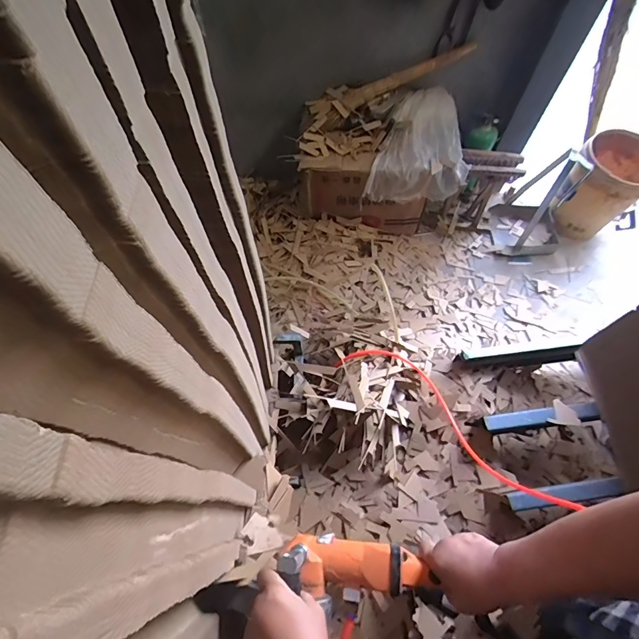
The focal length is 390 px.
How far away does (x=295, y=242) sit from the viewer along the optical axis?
68.12 inches

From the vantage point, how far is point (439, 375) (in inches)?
55.59

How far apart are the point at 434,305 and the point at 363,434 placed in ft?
2.400

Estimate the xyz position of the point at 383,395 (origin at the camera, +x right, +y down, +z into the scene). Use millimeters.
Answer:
(205, 243, 1244)

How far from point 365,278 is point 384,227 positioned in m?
0.265

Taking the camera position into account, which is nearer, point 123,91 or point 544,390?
point 123,91

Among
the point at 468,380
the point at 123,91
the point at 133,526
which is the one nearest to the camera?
the point at 123,91

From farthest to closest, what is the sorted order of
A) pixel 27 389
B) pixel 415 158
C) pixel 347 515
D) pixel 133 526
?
pixel 415 158 > pixel 347 515 > pixel 133 526 > pixel 27 389

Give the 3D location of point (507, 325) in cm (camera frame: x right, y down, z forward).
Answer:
(81.2, 2.4, 168.7)

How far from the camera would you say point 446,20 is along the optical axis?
1.329 meters

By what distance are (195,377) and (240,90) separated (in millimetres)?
1481

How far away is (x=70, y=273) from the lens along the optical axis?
224 millimetres

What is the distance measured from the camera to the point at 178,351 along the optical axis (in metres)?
0.389

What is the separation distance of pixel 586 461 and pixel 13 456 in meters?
1.749

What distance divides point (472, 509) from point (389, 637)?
1.422 ft

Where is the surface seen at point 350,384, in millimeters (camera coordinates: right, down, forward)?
(96, 203, 1208)

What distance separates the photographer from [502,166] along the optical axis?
155.9 centimetres

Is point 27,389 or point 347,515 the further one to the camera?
point 347,515

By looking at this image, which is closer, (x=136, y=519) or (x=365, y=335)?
(x=136, y=519)

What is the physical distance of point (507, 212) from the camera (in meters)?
1.929

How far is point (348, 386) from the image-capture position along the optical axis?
3.940 ft

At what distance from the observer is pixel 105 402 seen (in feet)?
1.073

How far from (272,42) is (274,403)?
4.107 ft
